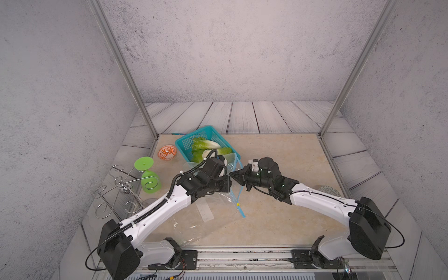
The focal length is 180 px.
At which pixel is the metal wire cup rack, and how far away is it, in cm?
(125, 185), 65.0 cm
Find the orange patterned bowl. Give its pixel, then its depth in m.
(167, 152), 1.111 m
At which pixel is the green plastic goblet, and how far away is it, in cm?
(151, 183), 68.0 cm
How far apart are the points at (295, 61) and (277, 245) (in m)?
0.899
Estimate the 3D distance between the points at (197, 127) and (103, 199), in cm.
67.8
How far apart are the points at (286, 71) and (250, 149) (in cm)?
50.3
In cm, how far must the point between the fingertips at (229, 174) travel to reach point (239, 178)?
7.8
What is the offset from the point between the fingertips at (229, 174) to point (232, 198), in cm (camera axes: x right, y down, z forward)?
1.2, 10.5, -0.3
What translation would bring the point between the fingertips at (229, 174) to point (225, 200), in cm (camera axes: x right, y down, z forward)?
-1.8, 11.7, 0.2
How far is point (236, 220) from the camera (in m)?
0.861
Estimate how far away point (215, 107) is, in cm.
111.8
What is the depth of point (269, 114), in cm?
115.6
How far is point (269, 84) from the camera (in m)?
0.999
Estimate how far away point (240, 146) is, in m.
1.178
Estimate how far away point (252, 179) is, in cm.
68.6
